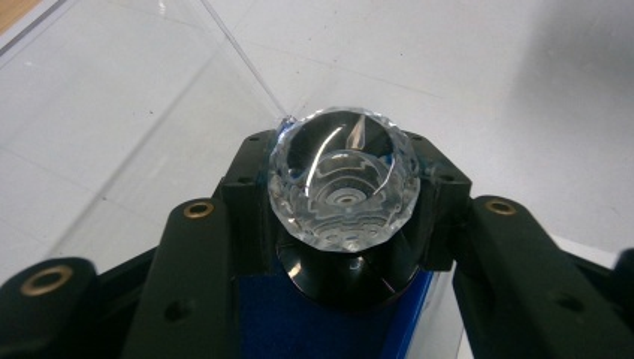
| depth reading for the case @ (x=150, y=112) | 18cm. |
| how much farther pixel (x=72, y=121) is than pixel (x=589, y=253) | 5cm. |
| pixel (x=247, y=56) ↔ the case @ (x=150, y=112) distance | 7cm. |
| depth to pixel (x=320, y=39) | 20cm. |
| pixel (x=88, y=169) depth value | 17cm. |
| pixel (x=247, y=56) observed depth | 20cm. |
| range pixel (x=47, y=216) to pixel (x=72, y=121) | 6cm. |
